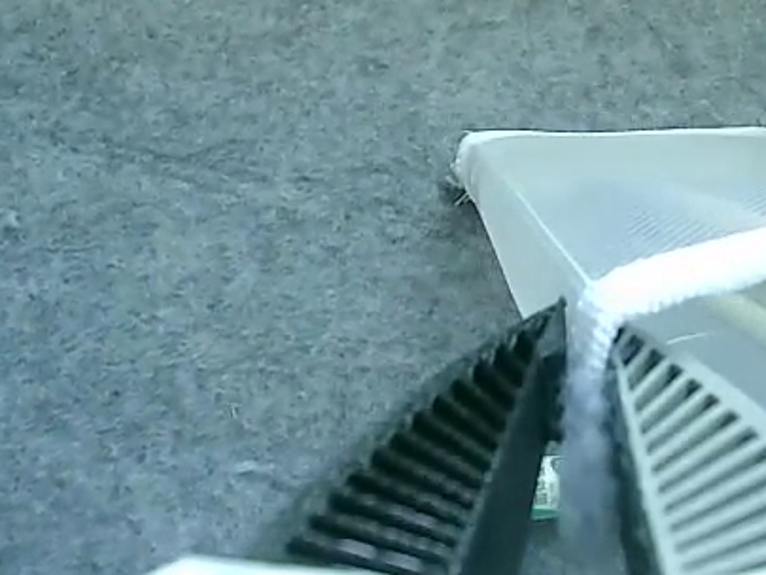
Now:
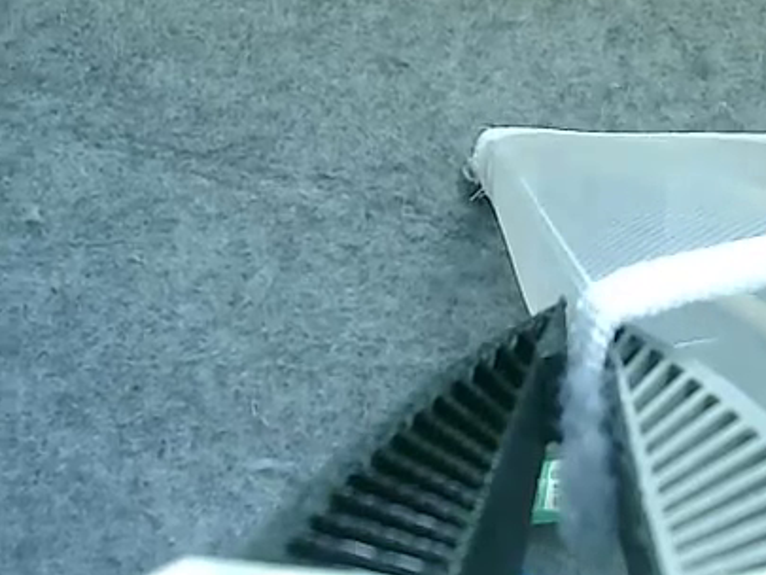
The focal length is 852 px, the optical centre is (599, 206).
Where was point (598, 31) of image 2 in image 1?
[578, 30]
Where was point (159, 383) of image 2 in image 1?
[139, 387]
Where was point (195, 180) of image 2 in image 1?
[175, 184]
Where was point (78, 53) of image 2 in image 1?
[54, 58]
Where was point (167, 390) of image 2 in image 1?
[147, 395]
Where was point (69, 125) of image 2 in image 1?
[45, 130]
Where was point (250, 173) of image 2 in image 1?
[230, 176]
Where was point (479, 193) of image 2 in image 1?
[464, 198]
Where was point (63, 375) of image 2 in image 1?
[42, 381]
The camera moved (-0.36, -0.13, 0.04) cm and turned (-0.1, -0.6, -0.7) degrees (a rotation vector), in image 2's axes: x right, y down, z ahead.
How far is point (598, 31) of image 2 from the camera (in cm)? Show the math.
In image 1: (578, 30)
Lens distortion: small
Without the rotation = (578, 30) rotated by (0.1, 0.6, 0.7) degrees = (589, 28)
Parallax in x = 589 - 598 = -9 px, too small to triangulate
Estimated depth ≈ 33.3 cm
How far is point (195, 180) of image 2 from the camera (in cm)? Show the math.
In image 1: (175, 184)
Lens distortion: small
Without the rotation = (175, 184) rotated by (0.1, 0.6, 0.7) degrees = (186, 178)
Parallax in x = 186 - 195 = -9 px, too small to triangulate
Estimated depth ≈ 30.3 cm
